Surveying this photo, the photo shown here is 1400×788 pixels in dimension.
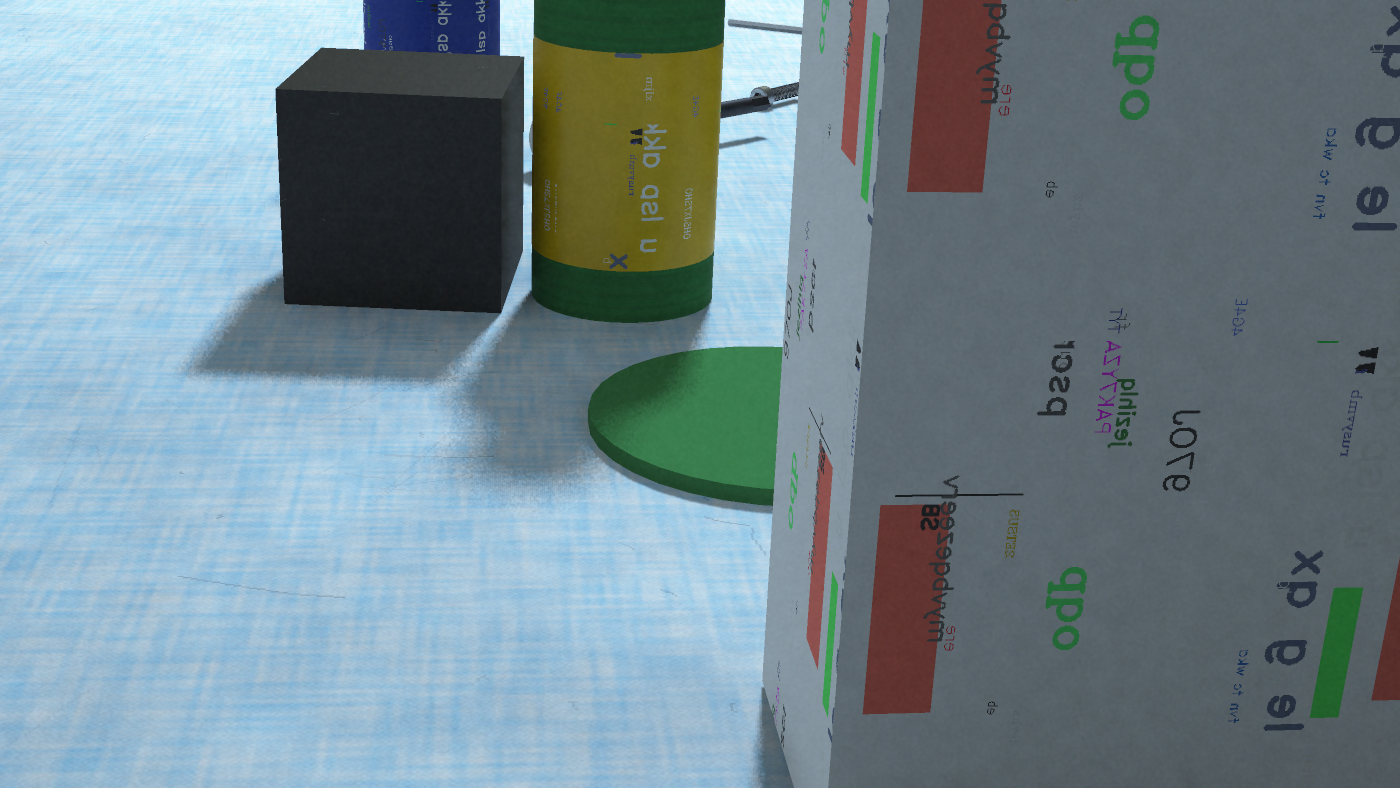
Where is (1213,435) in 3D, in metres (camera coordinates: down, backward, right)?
(0.006, -0.253, 0.071)

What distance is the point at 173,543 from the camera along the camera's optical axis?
36.9 centimetres

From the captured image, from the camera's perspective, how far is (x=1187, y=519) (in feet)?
0.84

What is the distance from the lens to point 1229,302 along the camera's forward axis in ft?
0.81

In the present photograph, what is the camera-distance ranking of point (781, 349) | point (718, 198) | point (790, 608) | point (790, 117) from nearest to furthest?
point (790, 608) < point (781, 349) < point (718, 198) < point (790, 117)

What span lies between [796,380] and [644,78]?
8.36 inches

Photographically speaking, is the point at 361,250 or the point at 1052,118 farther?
the point at 361,250

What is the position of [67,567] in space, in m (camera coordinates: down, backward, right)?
(0.034, -0.357, -0.124)

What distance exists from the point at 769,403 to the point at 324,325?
0.13 metres

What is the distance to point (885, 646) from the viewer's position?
259mm

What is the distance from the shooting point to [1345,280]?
24.6 cm

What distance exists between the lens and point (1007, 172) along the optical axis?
0.771 feet

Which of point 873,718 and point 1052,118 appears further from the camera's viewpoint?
point 873,718

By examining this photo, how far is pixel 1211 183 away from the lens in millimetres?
239

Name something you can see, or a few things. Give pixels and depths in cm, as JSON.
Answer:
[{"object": "cube", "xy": [401, 179], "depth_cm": 49.8}]

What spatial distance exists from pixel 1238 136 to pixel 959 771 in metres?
0.10

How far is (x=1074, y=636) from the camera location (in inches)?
10.31

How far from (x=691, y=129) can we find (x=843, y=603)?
0.26 meters
